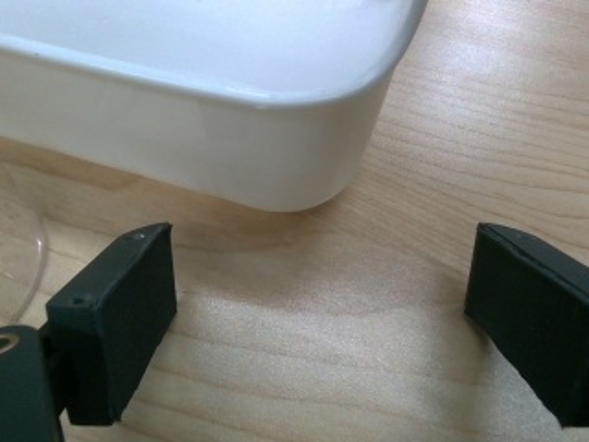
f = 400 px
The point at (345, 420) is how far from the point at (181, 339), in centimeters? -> Around 4.5 cm, point to point.
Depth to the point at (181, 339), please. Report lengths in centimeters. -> It's about 10.2 cm away.
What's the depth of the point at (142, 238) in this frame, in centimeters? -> I'd estimate 8.3 cm.
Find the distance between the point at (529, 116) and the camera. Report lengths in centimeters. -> Around 14.0 cm.
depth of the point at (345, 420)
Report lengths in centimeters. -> 9.3 cm or so.
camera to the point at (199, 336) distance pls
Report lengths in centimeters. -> Estimated at 10.3 cm.
